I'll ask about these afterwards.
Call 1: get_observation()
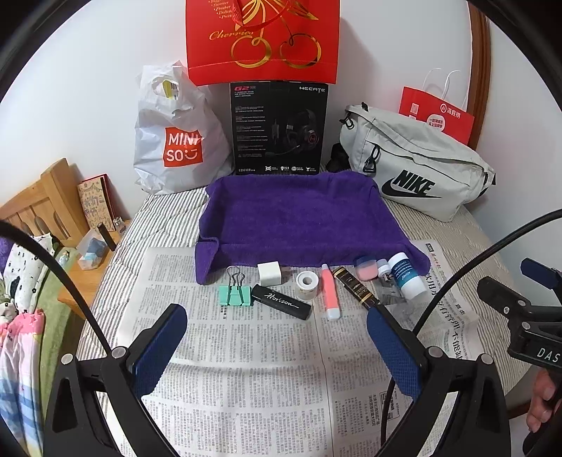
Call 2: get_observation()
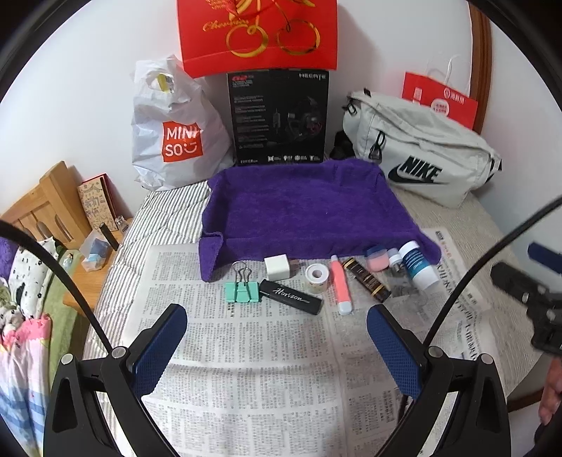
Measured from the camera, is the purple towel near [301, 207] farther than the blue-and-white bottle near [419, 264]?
Yep.
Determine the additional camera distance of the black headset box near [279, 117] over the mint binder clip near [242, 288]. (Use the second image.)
14.7 cm.
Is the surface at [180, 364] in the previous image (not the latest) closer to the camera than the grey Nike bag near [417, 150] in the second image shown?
Yep.
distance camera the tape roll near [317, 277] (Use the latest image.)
26.7 cm.
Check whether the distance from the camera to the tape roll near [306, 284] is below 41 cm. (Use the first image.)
Yep.
